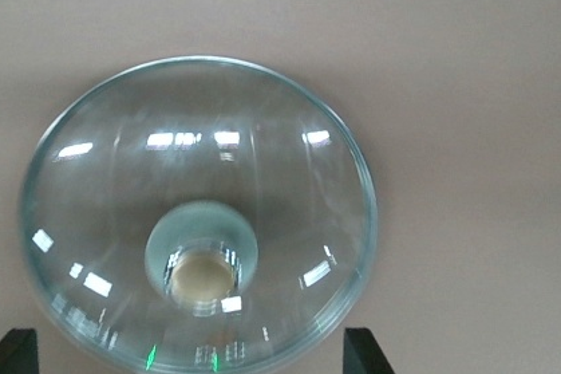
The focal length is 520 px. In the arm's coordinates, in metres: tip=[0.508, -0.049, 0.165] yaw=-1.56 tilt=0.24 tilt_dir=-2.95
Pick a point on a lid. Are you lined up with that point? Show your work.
Lid: pixel (196, 165)
Going straight down, the gripper lands at: (196, 162)
Offset right in the picture ≈ -0.001 m
Offset up in the picture ≈ -0.002 m
Picture right, in the arm's axes = (cos(yaw), sin(yaw)) = (cos(-1.56), sin(-1.56)) = (0.011, -1.000)
Picture up, in the arm's axes = (-sin(yaw), cos(yaw)) = (1.000, 0.011)
Move = offset right * picture right + offset up * picture up = -0.001 * (0.011, -1.000) + (-0.002) * (1.000, 0.011) = (-0.002, 0.001) m
Target = tip + move = (0.508, -0.049) + (-0.002, 0.001) = (0.506, -0.048) m
Length of the move = sqrt((-0.002)^2 + 0.001^2) = 0.002 m
Lined up (within 0.02 m)? 0.002 < 0.02, so yes
